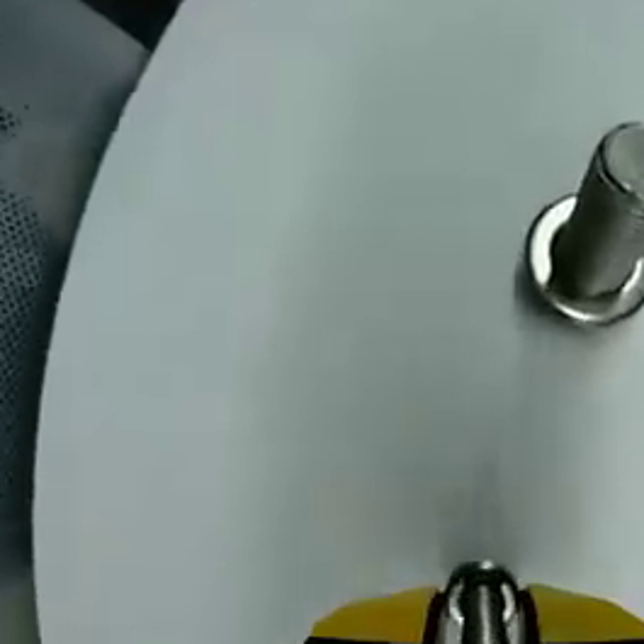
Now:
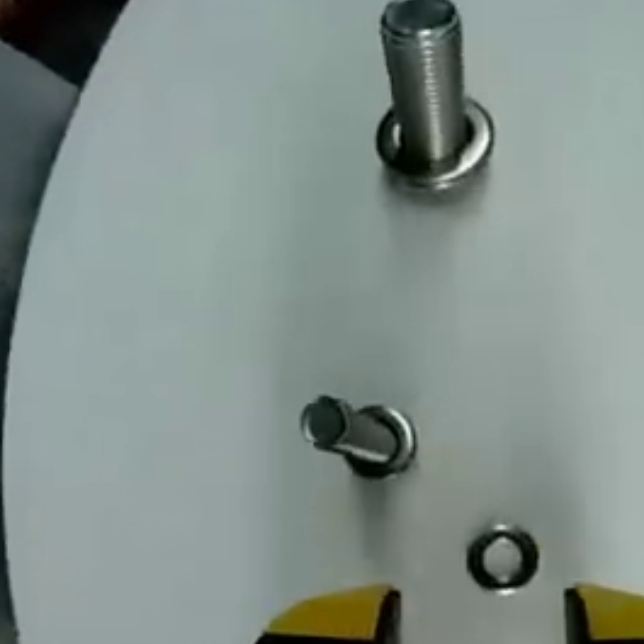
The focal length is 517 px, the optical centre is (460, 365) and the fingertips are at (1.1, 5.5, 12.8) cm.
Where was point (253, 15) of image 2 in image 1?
[363, 0]
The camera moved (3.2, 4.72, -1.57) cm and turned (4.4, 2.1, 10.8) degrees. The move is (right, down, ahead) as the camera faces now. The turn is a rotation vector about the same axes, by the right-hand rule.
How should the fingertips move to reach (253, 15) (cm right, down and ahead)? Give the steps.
Same point in image 1: (363, 0)
Lens distortion: too large to triangulate
Estimated depth: about 19.1 cm
Right of the camera: about -9.9 cm
Down from the camera: about -16.8 cm
From the fingertips = (right, down, depth) - fingertips = (-9.9, -16.8, 19.1) - (1.1, 5.5, 12.8) = (-11.0, -22.3, 6.3) cm
Between the fingers? no
